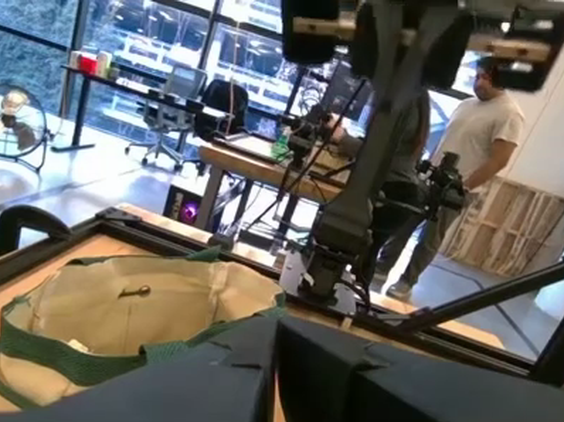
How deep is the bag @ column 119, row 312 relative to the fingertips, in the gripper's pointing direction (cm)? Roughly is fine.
22
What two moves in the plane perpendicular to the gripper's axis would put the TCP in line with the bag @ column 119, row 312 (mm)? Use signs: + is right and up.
[-99, -104]
